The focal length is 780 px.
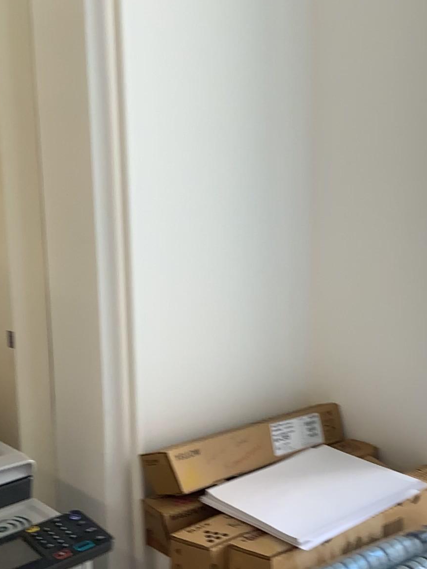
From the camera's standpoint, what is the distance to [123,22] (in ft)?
3.99

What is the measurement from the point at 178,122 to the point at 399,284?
0.51 metres

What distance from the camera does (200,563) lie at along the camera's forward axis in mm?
1182

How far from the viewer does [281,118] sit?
4.88ft

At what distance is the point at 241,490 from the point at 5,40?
0.84m

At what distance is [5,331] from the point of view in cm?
140

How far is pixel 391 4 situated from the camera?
1.40 metres

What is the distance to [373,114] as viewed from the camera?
4.79 feet

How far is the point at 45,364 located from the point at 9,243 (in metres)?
0.22

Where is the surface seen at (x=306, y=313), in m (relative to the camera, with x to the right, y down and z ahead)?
(0.19, 0.06, 1.62)

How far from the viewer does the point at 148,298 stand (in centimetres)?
133

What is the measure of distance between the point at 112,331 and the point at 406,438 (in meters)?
0.62

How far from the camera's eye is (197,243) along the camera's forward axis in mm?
1385

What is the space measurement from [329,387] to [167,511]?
0.50 m

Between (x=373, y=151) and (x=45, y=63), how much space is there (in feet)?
2.02

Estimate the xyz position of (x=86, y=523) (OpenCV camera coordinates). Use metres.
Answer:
(-0.17, 0.31, 1.04)

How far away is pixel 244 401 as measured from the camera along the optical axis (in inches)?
59.7

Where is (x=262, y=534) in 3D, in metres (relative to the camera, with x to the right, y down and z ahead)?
(0.07, 0.37, 1.17)
